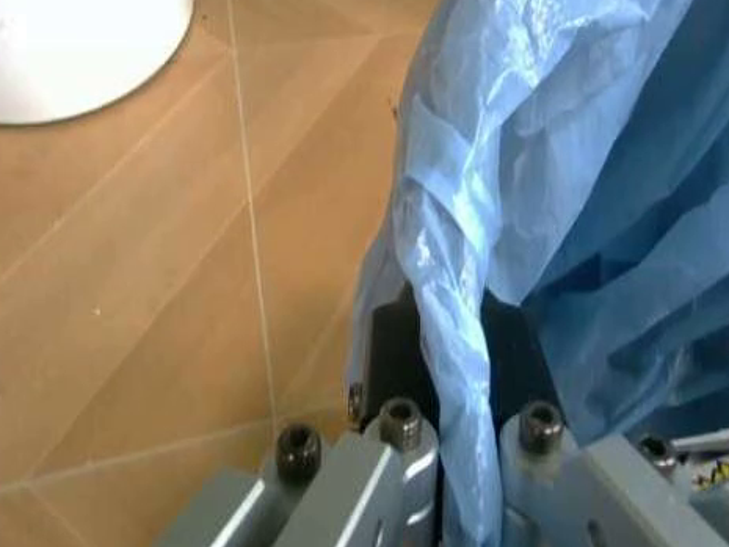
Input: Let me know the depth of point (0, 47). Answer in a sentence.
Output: That's 54.1 cm.
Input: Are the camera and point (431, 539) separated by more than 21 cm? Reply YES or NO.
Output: NO
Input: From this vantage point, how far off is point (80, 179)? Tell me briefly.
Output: Roughly 57.7 cm.
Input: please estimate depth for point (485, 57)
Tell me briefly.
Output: Roughly 9.0 cm.
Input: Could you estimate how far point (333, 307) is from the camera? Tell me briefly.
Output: Maybe 52.1 cm.
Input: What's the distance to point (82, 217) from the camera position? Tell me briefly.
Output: Looks like 55.5 cm.
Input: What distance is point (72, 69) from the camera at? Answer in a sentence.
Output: It's roughly 57.7 cm from the lens.
